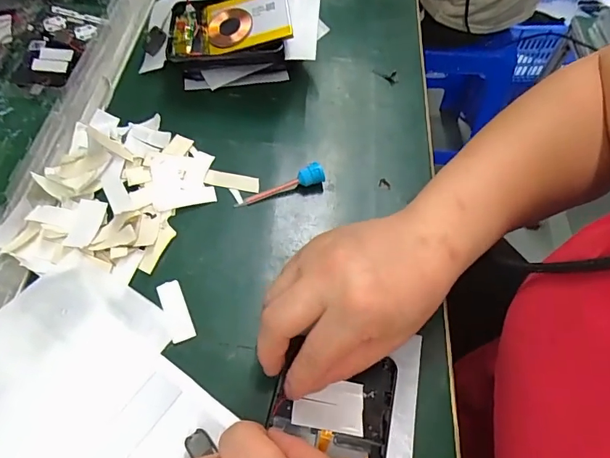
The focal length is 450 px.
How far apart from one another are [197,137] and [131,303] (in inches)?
6.20

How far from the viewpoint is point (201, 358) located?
0.963 feet

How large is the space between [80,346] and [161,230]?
0.098 meters

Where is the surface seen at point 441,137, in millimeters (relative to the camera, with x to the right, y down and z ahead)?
(460, -307, 1508)

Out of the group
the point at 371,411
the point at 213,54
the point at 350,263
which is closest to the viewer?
the point at 350,263

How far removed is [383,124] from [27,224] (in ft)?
1.012

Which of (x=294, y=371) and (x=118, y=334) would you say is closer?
(x=294, y=371)

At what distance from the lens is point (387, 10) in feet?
1.747

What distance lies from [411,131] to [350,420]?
0.261m

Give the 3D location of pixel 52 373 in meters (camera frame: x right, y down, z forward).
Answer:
(-0.158, 0.091, 0.280)

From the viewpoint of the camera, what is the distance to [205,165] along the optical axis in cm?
37.8

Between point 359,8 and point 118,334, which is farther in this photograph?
point 359,8

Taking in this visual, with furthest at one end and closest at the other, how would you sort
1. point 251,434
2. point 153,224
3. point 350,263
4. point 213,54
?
point 213,54
point 153,224
point 350,263
point 251,434

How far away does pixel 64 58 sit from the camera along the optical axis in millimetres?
439

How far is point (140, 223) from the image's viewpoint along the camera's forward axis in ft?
1.117

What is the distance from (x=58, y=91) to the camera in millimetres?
401

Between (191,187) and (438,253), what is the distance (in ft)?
0.664

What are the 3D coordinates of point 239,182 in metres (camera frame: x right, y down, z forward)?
(-0.055, -0.039, 0.372)

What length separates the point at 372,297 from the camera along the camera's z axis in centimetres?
23.3

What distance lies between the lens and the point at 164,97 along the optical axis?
41.2cm

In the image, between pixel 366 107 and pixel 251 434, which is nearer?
pixel 251 434

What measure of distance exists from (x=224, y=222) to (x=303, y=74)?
0.626 ft

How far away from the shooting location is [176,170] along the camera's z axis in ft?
1.200
